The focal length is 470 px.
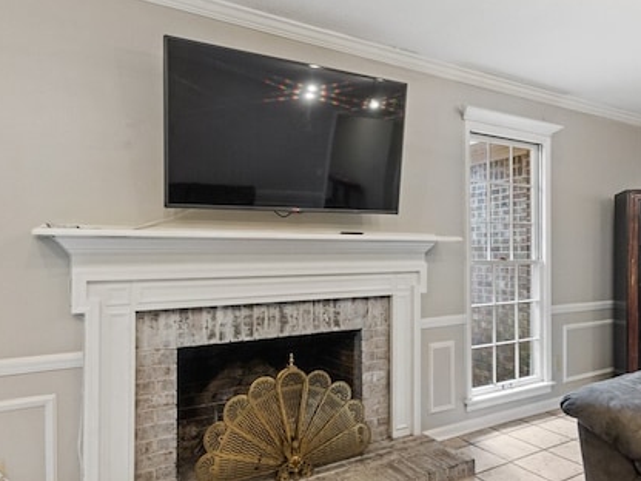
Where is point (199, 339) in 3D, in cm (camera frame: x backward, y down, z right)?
(-242, 50, -60)

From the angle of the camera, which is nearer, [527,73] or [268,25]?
[268,25]

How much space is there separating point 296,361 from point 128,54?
6.28 ft

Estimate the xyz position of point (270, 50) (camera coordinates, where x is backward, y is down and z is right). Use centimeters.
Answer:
(-266, -105, -27)

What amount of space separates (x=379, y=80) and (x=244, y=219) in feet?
3.52

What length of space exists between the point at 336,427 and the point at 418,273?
3.50 ft

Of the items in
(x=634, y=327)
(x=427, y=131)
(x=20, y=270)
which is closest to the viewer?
(x=20, y=270)

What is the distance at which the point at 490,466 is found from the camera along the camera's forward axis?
2747 mm

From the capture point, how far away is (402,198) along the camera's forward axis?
3046mm

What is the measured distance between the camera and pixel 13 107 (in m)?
2.14

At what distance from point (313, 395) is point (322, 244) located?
2.77ft

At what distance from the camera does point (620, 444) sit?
65.1 inches

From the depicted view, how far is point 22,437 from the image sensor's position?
211 centimetres

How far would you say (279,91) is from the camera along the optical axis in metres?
2.39

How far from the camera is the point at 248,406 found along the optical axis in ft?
7.97

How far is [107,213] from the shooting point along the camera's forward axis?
2293 mm

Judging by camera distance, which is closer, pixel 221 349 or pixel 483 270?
pixel 221 349

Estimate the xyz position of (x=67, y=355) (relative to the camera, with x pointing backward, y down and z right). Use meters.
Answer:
(-2.18, 0.51, -1.11)

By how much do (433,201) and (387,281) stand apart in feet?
2.24

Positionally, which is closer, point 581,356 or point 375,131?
point 375,131

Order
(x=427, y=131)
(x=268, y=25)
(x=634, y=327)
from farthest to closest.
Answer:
(x=634, y=327), (x=427, y=131), (x=268, y=25)

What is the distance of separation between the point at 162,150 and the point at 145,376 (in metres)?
1.10

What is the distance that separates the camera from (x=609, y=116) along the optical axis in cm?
400
